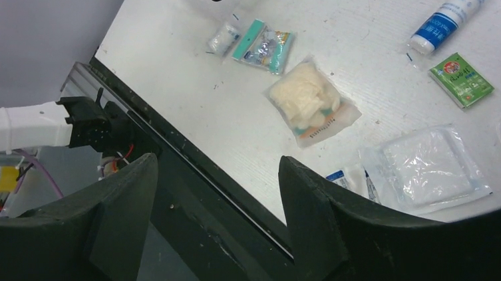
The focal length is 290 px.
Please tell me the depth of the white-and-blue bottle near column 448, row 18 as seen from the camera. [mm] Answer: roughly 337 millimetres
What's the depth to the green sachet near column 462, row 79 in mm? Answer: roughly 330 millimetres
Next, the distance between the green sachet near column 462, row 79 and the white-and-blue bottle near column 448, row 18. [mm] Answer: roughly 74 millimetres
